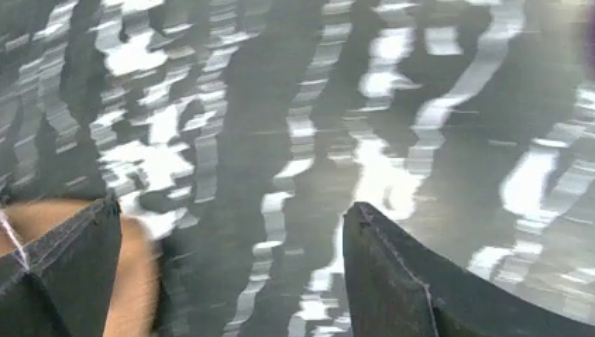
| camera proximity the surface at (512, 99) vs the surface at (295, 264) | the surface at (512, 99) |
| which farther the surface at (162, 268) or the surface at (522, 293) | the surface at (162, 268) |
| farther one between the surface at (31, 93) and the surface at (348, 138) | the surface at (31, 93) |
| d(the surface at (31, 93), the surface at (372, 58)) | 0.18 m |
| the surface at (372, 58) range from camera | 0.25 m |
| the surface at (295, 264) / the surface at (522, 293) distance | 0.10 m |
